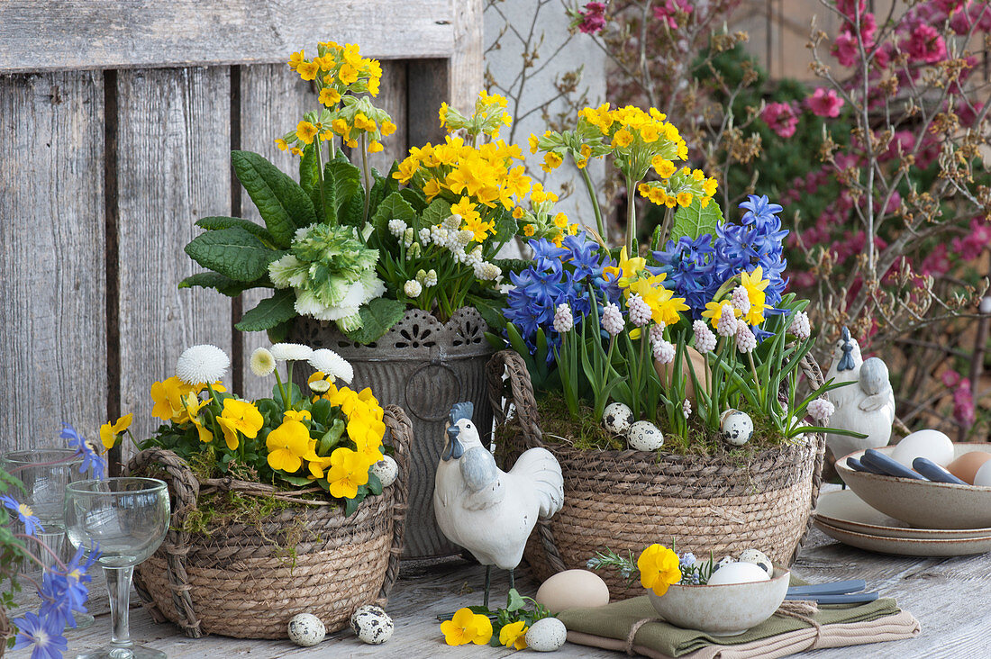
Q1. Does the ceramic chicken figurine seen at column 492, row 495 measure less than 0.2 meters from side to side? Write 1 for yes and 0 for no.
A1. 1

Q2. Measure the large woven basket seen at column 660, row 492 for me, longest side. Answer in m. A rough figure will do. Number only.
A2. 0.3

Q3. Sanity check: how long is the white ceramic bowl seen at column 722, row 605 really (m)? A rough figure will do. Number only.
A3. 0.1

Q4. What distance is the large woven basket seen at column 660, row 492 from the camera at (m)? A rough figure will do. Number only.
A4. 1.3

